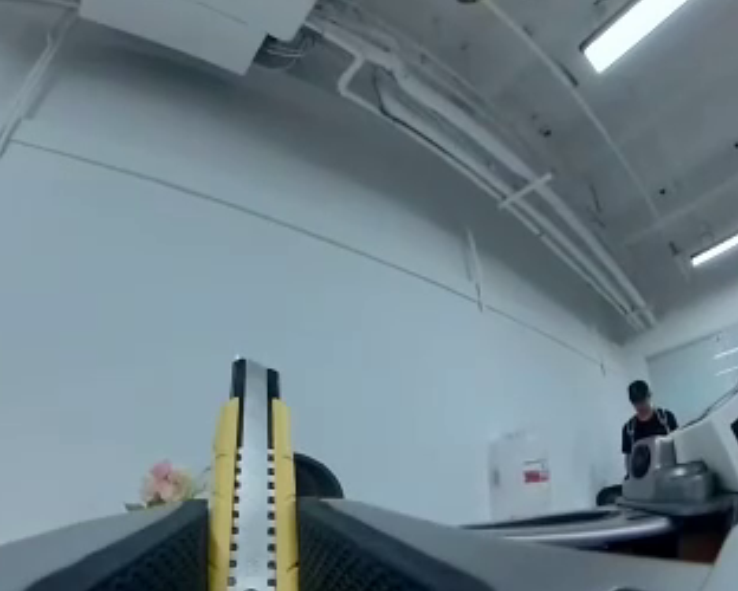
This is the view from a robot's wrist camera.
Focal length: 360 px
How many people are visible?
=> There is one person visible.
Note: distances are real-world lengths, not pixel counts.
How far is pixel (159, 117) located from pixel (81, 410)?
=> Around 1329 mm
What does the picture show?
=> A gripper holds a yellow and silver object upright in a white-walled room with exposed ceiling pipes, with flowers behind it and a person in a black cap at the right.
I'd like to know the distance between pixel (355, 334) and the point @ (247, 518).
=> Around 1474 mm
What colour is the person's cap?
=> The cap is black.
